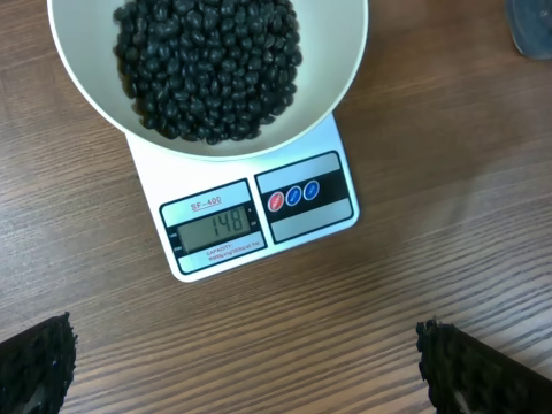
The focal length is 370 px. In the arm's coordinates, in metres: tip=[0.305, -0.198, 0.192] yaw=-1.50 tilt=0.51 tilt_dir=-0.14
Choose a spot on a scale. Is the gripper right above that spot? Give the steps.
Scale: pixel (146, 173)
Spot straight below the gripper: (226, 261)
Gap right in the image ≈ -0.059 m
Gap up in the image ≈ 0.065 m
Image right, in the arm's axes = (cos(yaw), sin(yaw)) = (cos(-1.50), sin(-1.50)) = (0.071, -0.997)
Image up, in the arm's axes = (-sin(yaw), cos(yaw)) = (0.997, 0.071)
Move = gap right × image right + gap up × image up = -0.059 × (0.071, -0.997) + 0.065 × (0.997, 0.071) = (0.061, 0.063) m
Target = tip + move = (0.305, -0.198) + (0.061, 0.063) = (0.366, -0.135) m
Distance to move = √(0.061² + 0.063²) = 0.088 m
Lined up (within 0.02 m)? 0.088 ≥ 0.02, so no
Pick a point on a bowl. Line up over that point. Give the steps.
Bowl: pixel (349, 69)
Spot straight below the gripper: (226, 261)
Gap right in the image ≈ 0.063 m
Gap up in the image ≈ 0.115 m
Image right, in the arm's axes = (cos(yaw), sin(yaw)) = (cos(-1.50), sin(-1.50)) = (0.071, -0.997)
Image up, in the arm's axes = (-sin(yaw), cos(yaw)) = (0.997, 0.071)
Move = gap right × image right + gap up × image up = 0.063 × (0.071, -0.997) + 0.115 × (0.997, 0.071) = (0.119, -0.055) m
Target = tip + move = (0.305, -0.198) + (0.119, -0.055) = (0.424, -0.253) m
Distance to move = √(0.119² + (-0.055)²) = 0.131 m
Lined up to begin with (within 0.02 m)? 0.131 ≥ 0.02, so no
